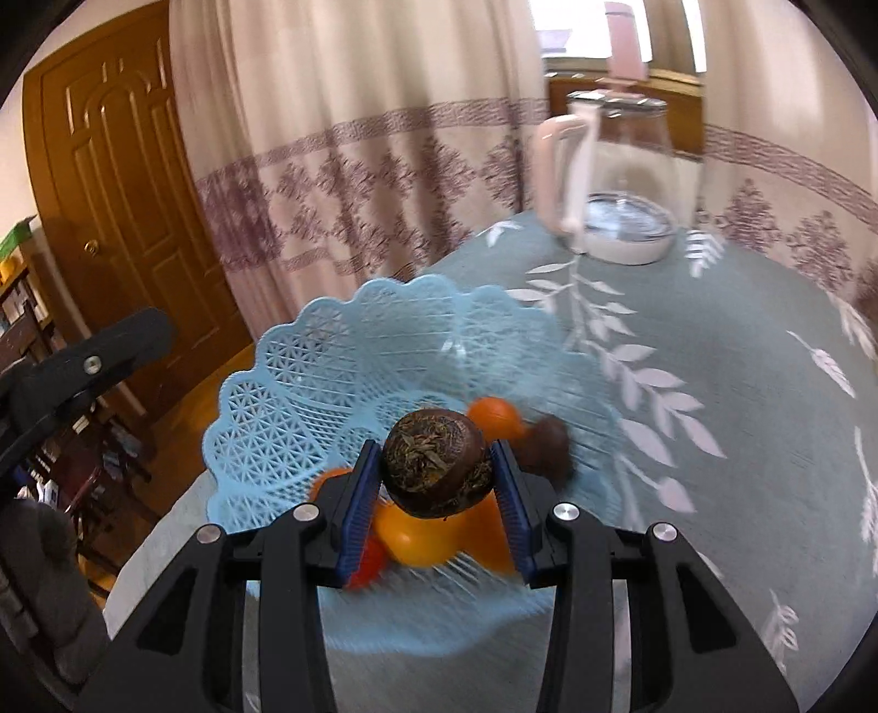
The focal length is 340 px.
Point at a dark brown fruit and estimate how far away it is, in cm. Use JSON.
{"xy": [437, 467], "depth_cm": 10.1}
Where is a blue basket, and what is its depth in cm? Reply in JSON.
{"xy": [308, 384], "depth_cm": 21.9}
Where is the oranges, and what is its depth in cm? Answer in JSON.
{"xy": [428, 535], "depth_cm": 13.7}
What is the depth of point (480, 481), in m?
0.104
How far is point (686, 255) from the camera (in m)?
0.320
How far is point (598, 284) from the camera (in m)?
0.302
